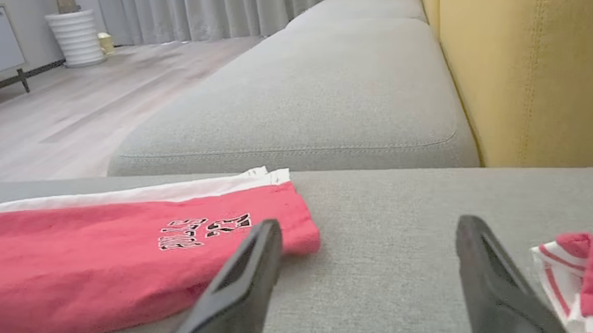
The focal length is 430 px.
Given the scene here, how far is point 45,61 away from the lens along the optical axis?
11.104 ft

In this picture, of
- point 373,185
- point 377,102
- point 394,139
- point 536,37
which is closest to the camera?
point 373,185

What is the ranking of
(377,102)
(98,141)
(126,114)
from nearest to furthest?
1. (377,102)
2. (98,141)
3. (126,114)

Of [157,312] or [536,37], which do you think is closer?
[157,312]

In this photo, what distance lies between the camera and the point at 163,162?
0.654 metres

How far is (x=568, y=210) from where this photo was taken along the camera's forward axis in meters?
0.305

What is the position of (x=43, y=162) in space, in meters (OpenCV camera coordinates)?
(-0.882, -0.008, 1.670)

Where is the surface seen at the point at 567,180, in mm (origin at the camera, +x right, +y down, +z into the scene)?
(242, 12, 358)

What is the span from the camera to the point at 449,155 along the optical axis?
57.3cm

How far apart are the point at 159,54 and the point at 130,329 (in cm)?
350.9

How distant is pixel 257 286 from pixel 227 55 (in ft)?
10.498

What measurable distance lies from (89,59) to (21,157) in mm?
1911

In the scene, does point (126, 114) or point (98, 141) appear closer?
point (98, 141)

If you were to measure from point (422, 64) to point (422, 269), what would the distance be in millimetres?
691

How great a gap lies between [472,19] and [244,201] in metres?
0.575

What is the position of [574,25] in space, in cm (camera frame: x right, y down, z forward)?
(28.6, -14.8, 41.8)

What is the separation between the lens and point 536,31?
1.458 feet

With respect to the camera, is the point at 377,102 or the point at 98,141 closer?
the point at 377,102

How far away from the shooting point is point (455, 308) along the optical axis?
0.747 feet

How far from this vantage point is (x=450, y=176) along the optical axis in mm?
395

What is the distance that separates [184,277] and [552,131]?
43.3 centimetres

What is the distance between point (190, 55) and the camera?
10.849 feet

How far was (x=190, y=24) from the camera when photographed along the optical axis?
3.912 meters
